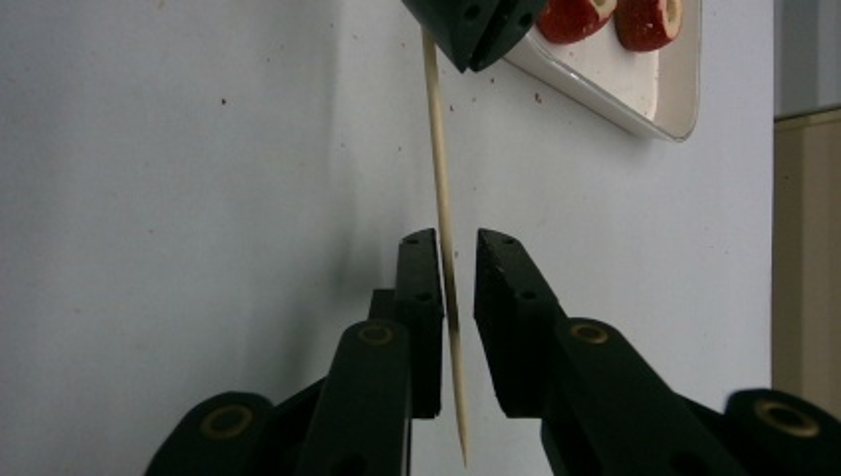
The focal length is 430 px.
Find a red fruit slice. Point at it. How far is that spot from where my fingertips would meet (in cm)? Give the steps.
Where the fingertips would meet: at (453, 262), depth ≈ 11.2 cm
Red fruit slice: at (657, 22), depth ≈ 17.9 cm
Forward = object depth - fingertip depth = 17.9 - 11.2 = 6.7 cm
Right of the fingertips ≈ 9.1 cm
Down from the fingertips ≈ -9.7 cm
Total distance = sqrt(forward^2 + right^2 + down^2) = sqrt(6.7^2 + 9.1^2 + (-9.7)^2) = 14.9 cm
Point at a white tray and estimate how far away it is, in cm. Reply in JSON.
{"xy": [637, 88], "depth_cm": 20.5}
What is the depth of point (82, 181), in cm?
7.7
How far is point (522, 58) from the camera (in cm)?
14.1
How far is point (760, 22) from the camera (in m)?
0.35
